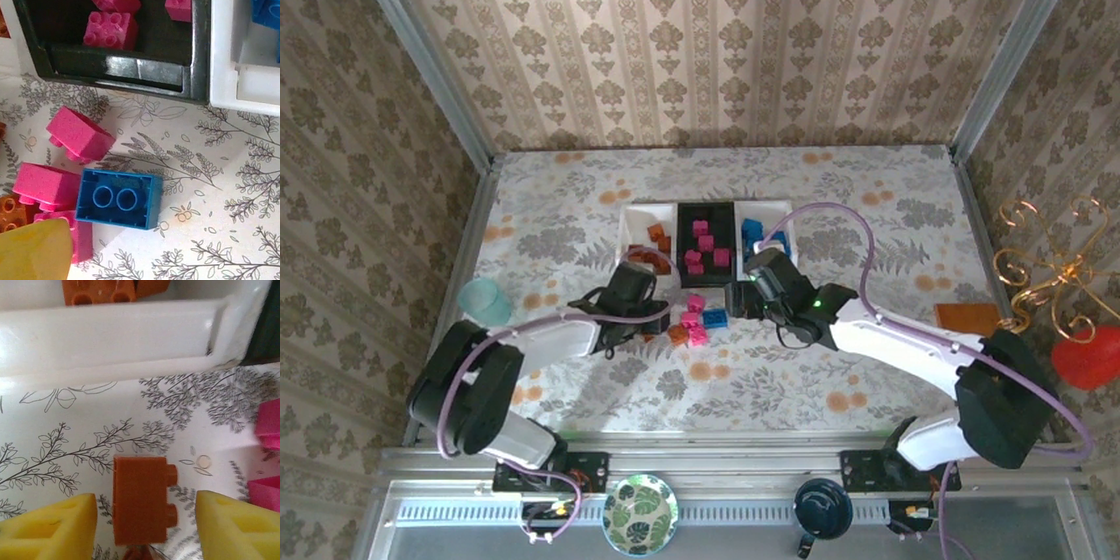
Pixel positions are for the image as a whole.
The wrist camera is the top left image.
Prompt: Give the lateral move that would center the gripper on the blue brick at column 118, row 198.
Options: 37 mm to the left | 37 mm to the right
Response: 37 mm to the left

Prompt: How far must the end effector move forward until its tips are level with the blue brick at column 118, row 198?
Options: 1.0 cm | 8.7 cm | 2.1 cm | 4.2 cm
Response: 8.7 cm

